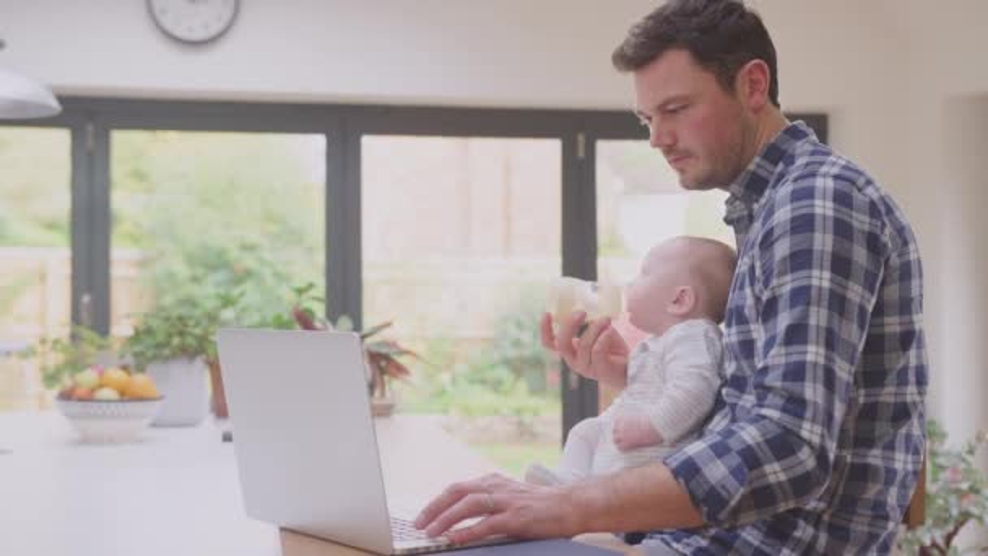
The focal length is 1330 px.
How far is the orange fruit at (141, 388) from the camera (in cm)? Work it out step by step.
Opposite edges: (123, 392), (158, 392)
Real size ≈ 8.0 cm
Apparent size = 158 - 123 = 35 px
Depth = focal length × real size / apparent size = 1330 × 8.0 / 35 = 304.0 cm
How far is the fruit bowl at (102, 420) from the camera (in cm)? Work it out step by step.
Opposite edges: (56, 403), (160, 403)
Real size ≈ 22.8 cm
Apparent size = 160 - 56 = 104 px
Depth = focal length × real size / apparent size = 1330 × 22.8 / 104 = 291.6 cm
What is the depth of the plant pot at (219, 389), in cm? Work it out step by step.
Opposite edges: (211, 359), (221, 419)
Real size ≈ 15.5 cm
Apparent size = √((221 - 211)² + (419 - 359)²) = 61 px
Depth = focal length × real size / apparent size = 1330 × 15.5 / 61 = 338.0 cm
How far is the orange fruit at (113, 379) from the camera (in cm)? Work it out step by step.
Opposite edges: (101, 374), (127, 385)
Real size ≈ 6.5 cm
Apparent size = √((127 - 101)² + (385 - 374)²) = 28 px
Depth = focal length × real size / apparent size = 1330 × 6.5 / 28 = 308.8 cm
